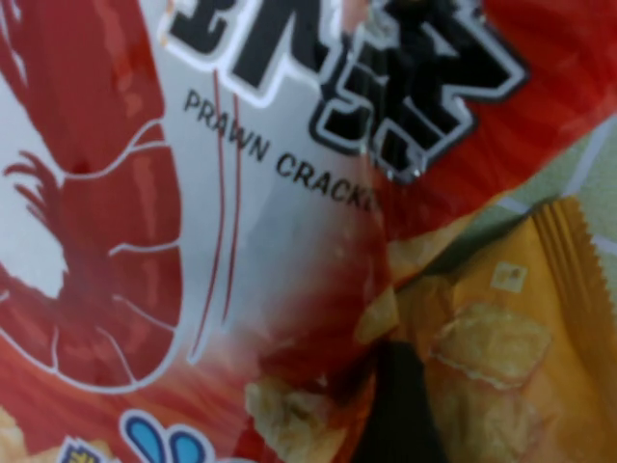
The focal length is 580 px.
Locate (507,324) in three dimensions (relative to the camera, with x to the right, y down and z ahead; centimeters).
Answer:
(5.0, 2.1, 14.5)

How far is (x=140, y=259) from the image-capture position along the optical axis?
3.85 inches

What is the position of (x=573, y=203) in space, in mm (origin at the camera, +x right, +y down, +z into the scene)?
(62, -9, 137)

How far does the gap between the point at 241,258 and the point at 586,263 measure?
0.301 ft

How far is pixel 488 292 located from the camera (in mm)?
149

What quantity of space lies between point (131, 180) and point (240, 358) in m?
0.036

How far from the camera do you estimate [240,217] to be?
0.304ft

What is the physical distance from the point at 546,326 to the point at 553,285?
0.010 m

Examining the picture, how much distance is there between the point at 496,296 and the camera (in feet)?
0.490

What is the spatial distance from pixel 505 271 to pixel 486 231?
0.037 ft

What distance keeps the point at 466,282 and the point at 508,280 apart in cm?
1.1

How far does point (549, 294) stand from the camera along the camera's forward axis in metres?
0.147

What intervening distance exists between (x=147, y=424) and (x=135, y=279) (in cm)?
3.2

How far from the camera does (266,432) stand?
0.351ft

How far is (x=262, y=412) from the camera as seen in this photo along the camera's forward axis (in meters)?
0.106

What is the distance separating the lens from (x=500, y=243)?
14.9cm

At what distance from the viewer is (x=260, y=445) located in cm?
10.8

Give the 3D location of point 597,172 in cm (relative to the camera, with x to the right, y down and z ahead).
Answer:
(6.7, -1.6, 13.6)
